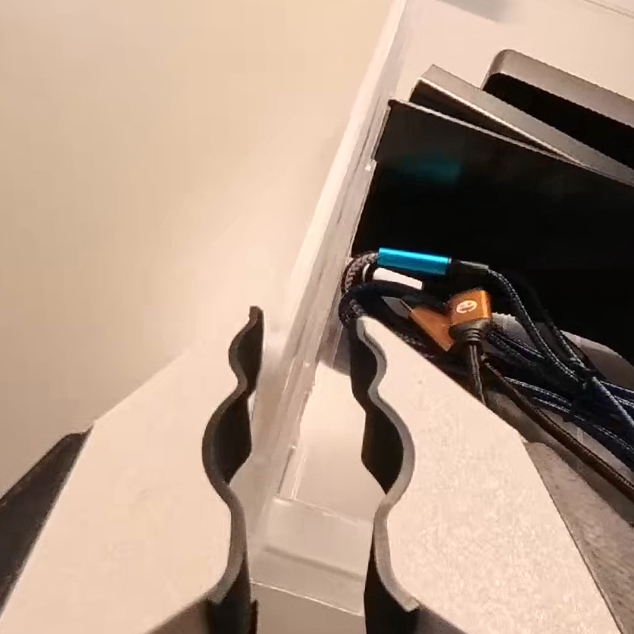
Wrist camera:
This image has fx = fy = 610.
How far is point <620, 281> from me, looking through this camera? I'd estimate 239 mm.
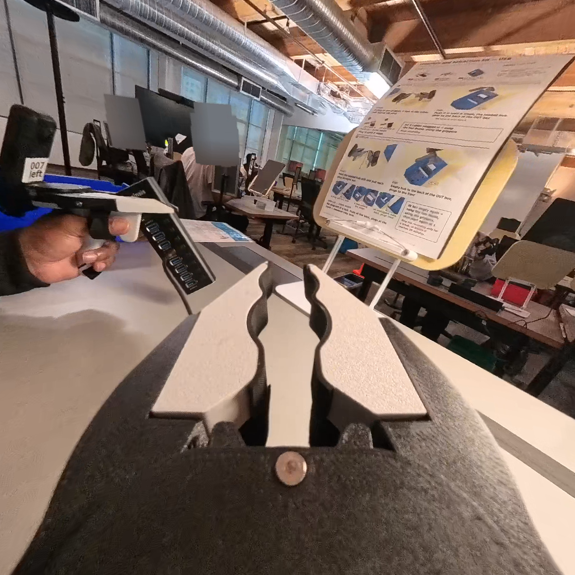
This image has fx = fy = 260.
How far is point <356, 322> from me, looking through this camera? I'd estimate 94 mm.
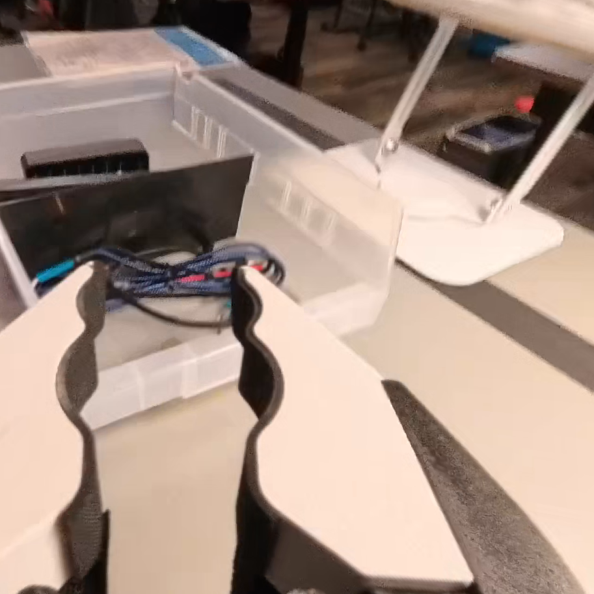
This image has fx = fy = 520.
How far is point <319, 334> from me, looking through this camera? I'd estimate 113 mm.
